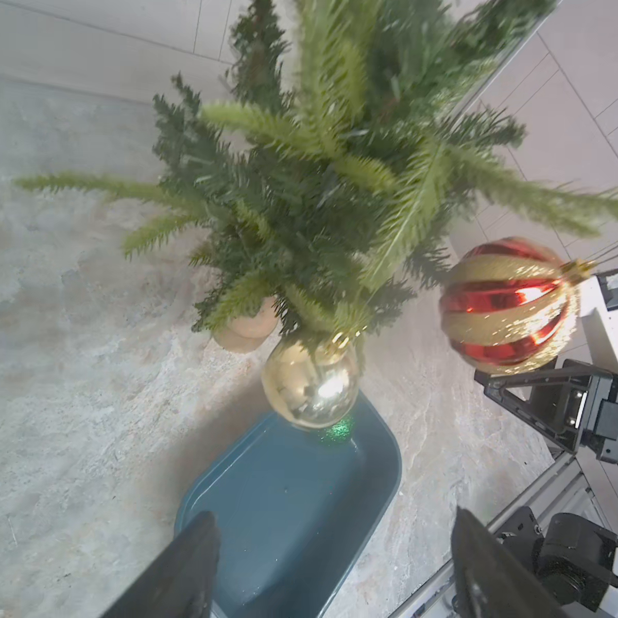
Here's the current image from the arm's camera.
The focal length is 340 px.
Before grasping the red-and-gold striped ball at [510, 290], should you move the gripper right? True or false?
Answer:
true
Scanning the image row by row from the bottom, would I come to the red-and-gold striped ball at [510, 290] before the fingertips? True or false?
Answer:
false
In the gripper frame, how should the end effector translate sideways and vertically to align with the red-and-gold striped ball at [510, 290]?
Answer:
8.7 cm right, 2.4 cm up
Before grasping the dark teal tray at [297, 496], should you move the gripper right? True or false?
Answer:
false
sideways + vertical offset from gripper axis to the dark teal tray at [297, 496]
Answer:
4.6 cm left, 26.0 cm down
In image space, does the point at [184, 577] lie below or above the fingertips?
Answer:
below
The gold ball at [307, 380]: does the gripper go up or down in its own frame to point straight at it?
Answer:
down
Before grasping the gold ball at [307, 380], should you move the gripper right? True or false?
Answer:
false
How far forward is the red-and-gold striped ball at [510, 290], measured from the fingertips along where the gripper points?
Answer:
10.0 cm
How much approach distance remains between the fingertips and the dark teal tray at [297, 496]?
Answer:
21.1 cm
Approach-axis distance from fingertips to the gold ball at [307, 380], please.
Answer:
9.2 cm
